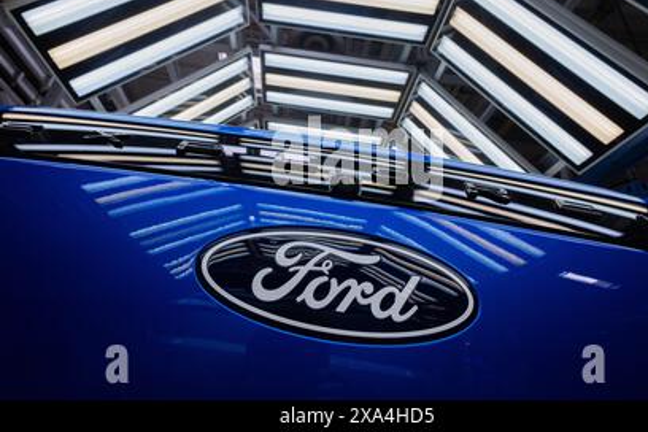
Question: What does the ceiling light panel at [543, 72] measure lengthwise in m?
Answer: 1.35 meters

